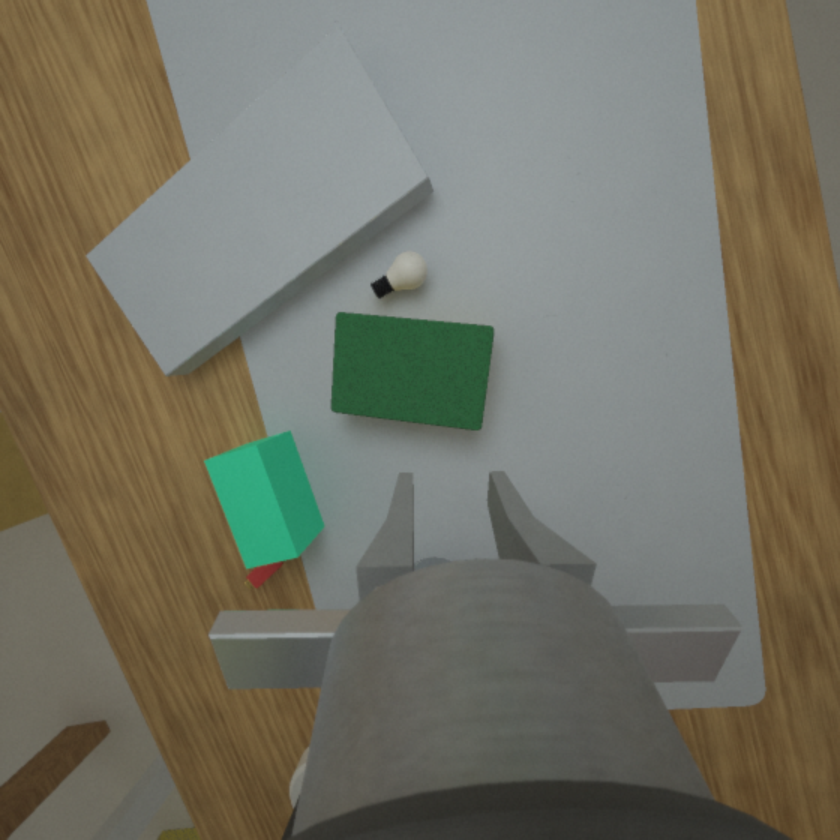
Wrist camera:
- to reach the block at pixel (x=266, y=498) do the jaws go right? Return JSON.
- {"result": false}
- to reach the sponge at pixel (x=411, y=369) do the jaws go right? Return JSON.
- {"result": false}
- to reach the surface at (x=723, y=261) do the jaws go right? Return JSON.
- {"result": true}
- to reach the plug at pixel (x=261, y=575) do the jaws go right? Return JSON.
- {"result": false}
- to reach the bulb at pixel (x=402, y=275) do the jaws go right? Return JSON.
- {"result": false}
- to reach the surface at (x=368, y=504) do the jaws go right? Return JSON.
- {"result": false}
